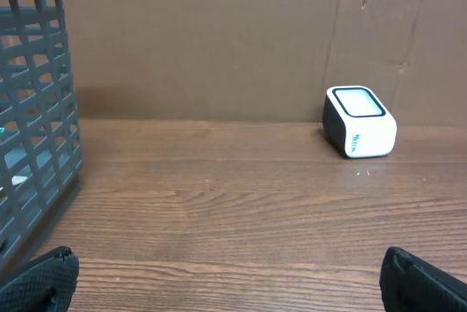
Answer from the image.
To point right at the grey plastic basket at 5,74, the image-frame shift for the gripper is up.
To be level with the grey plastic basket at 5,74, the gripper must still advance 17cm.
The TCP must translate sideways to align with the grey plastic basket at 5,74, by 18cm to the left.
